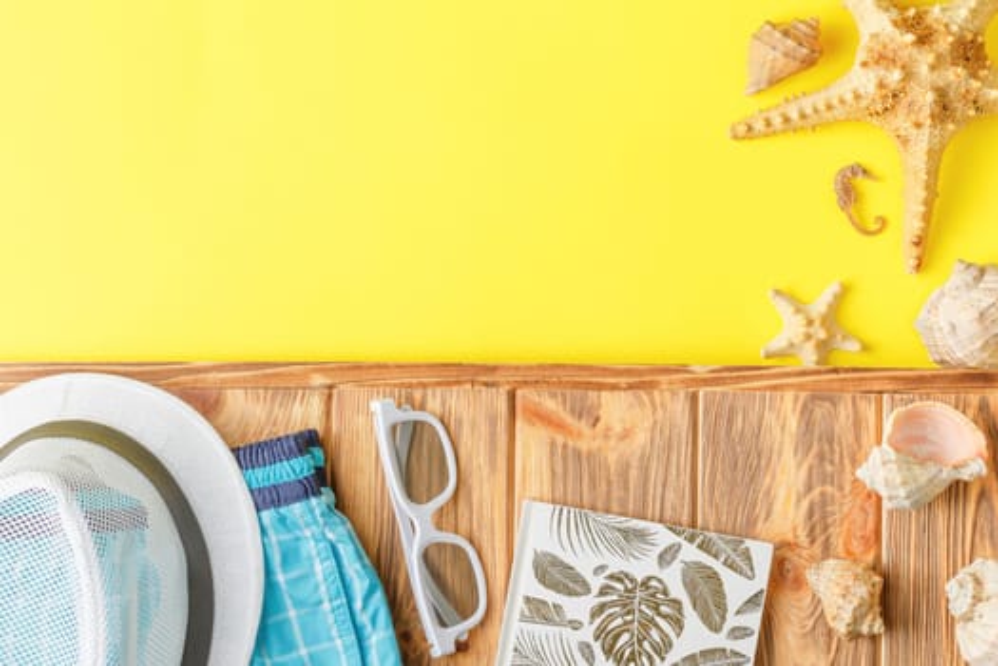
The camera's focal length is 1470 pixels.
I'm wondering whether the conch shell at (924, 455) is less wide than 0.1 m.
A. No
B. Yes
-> B. Yes
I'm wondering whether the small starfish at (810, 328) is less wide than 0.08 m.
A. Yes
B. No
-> A. Yes
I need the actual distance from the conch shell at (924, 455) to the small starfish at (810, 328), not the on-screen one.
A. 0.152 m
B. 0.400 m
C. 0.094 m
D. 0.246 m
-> C. 0.094 m
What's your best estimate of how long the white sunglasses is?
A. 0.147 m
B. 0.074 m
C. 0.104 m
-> A. 0.147 m
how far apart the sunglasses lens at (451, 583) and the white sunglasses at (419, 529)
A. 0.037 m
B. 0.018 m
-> A. 0.037 m
